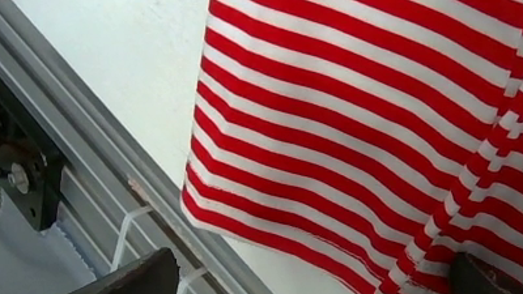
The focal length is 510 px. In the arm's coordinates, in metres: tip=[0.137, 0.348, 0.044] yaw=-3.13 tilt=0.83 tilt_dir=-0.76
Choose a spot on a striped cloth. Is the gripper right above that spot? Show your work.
Striped cloth: at (504, 76)
Where the gripper would land: (355, 242)
Error right in the image ≈ 0.043 m
Error up in the image ≈ 0.056 m
Image right, in the arm's axes = (cos(yaw), sin(yaw)) = (cos(-3.13), sin(-3.13)) = (-1.000, -0.012)
Image up, in the arm's axes = (-sin(yaw), cos(yaw)) = (0.012, -1.000)
Move = error right · image right + error up · image up = 0.043 · (-1.000, -0.012) + 0.056 · (0.012, -1.000) = (-0.042, -0.057) m
Goal = tip + move = (0.137, 0.348) + (-0.042, -0.057) = (0.095, 0.291) m
Distance to move = √((-0.042)² + (-0.057)²) = 0.071 m
Lined up (within 0.02 m)? 0.071 ≥ 0.02, so no
